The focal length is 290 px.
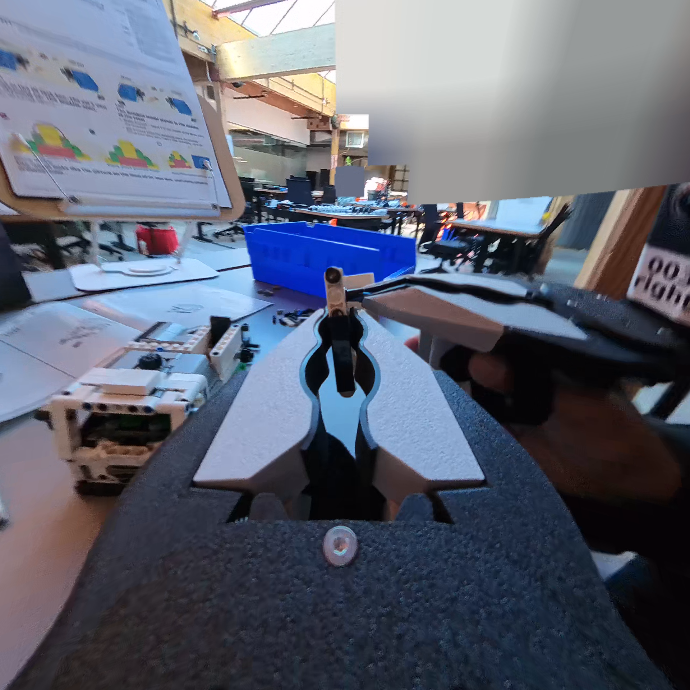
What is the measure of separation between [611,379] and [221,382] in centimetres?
23.1

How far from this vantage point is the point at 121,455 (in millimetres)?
168

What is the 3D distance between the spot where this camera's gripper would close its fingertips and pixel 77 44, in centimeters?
63.9

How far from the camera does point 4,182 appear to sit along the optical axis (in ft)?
1.17

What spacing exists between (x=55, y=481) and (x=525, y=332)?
0.28 m

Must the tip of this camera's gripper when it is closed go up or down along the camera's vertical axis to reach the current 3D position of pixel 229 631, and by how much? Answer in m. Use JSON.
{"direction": "down", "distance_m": 0.055}

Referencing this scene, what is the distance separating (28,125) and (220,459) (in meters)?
0.58

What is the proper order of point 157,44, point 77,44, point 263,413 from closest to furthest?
1. point 263,413
2. point 77,44
3. point 157,44

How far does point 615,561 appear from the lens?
18.0cm

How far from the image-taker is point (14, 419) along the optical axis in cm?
22.3

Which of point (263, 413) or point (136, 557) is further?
point (263, 413)

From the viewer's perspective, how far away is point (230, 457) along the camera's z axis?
2.70 inches

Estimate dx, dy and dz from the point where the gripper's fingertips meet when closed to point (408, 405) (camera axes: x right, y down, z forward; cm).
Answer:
(1.8, 3.2, -7.0)

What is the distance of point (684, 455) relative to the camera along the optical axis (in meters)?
0.15

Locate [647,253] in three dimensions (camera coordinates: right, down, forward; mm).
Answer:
(164, -50, 157)

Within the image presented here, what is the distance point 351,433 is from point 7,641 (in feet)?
0.64

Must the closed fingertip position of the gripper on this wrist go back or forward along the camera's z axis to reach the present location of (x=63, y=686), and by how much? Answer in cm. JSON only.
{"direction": "back", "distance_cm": 11.5}

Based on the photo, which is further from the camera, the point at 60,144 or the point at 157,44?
the point at 157,44

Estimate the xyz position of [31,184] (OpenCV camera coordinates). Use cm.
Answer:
(-40.2, -20.5, 37.1)

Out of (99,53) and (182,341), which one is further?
(99,53)

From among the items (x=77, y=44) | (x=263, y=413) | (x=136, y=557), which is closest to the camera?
(x=136, y=557)

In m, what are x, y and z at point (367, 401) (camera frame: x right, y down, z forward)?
(0.007, 0.017, 0.085)

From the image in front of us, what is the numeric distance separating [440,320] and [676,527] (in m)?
0.17

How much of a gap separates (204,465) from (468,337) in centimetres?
11.5

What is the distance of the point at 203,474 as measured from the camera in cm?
6.5

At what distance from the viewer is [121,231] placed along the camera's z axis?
330.7 cm

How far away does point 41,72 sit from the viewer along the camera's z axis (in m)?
0.39
